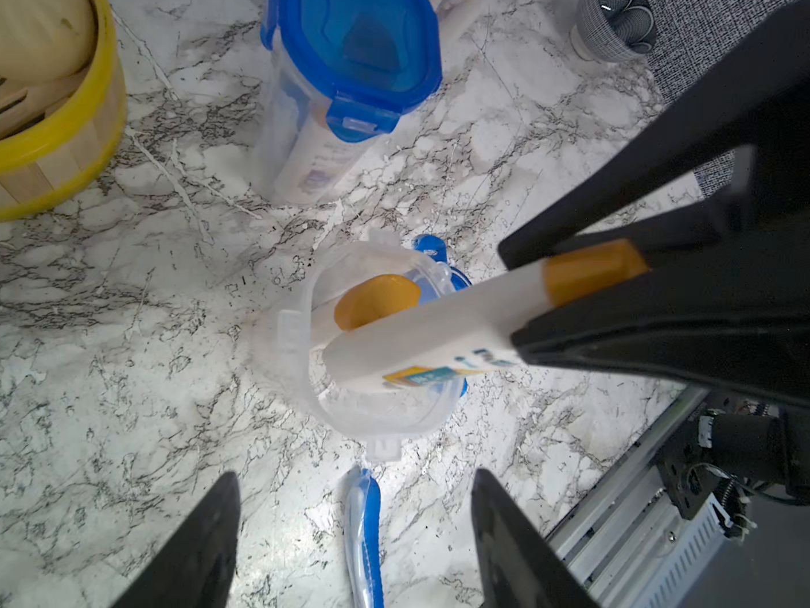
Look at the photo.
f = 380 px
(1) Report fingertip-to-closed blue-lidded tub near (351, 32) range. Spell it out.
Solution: Seventeen centimetres
